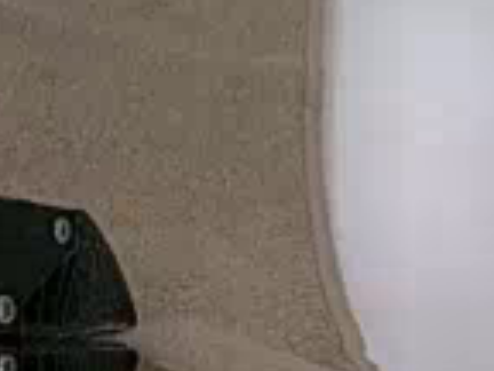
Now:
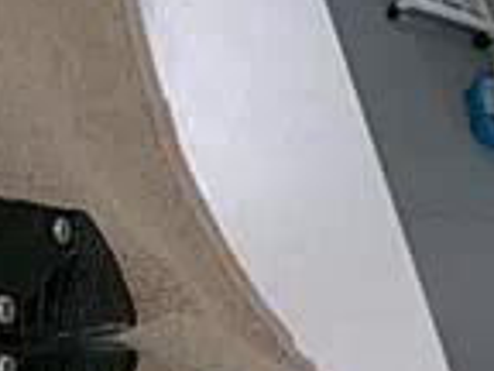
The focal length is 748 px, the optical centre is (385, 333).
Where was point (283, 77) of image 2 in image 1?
out of view
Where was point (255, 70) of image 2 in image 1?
out of view
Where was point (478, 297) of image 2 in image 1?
out of view
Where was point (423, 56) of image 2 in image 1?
out of view
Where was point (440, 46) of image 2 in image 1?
out of view
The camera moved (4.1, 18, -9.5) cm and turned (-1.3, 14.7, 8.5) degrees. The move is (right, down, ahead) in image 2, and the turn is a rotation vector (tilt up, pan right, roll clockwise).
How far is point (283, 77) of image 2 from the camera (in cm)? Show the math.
Same point in image 1: out of view, so can't triangulate
Depth: about 48.6 cm
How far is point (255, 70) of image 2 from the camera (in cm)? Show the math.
Same point in image 1: out of view, so can't triangulate
Depth: about 47.3 cm
